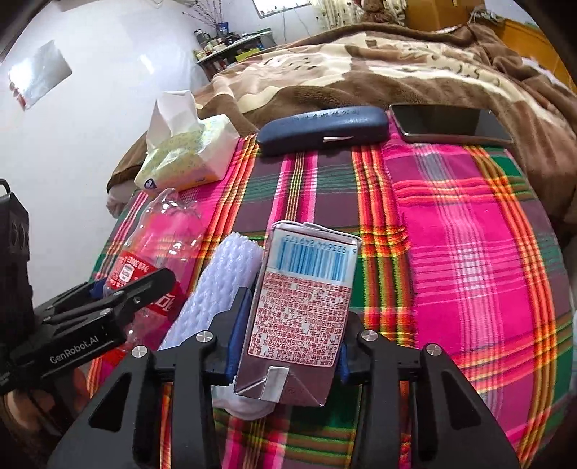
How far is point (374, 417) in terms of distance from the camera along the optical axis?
41mm

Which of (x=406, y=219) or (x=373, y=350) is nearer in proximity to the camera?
(x=373, y=350)

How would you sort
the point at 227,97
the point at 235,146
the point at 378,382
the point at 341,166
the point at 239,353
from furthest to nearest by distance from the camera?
1. the point at 227,97
2. the point at 235,146
3. the point at 341,166
4. the point at 239,353
5. the point at 378,382

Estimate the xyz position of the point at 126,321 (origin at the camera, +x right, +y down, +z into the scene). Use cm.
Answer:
(-8.8, 4.6, 9.6)

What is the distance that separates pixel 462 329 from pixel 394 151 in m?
0.16

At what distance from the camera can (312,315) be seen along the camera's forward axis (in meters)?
0.08

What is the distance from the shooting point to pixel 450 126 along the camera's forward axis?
0.17m

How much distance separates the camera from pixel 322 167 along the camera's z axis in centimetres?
20.2

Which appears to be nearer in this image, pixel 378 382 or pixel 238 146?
pixel 378 382

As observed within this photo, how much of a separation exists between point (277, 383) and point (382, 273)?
0.09m

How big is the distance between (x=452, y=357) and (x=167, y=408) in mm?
196

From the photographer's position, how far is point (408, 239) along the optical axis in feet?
0.44

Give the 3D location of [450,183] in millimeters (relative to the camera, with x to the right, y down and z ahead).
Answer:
(140, -47, 142)

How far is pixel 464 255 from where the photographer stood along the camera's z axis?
112 mm

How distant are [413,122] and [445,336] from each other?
21.0 centimetres

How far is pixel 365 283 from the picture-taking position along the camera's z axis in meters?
0.13

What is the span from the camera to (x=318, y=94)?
33.6cm
